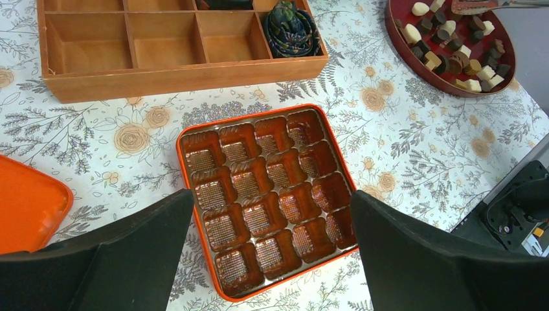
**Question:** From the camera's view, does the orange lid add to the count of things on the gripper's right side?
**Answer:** No.

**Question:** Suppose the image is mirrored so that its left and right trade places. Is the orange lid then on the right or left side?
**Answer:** Right.

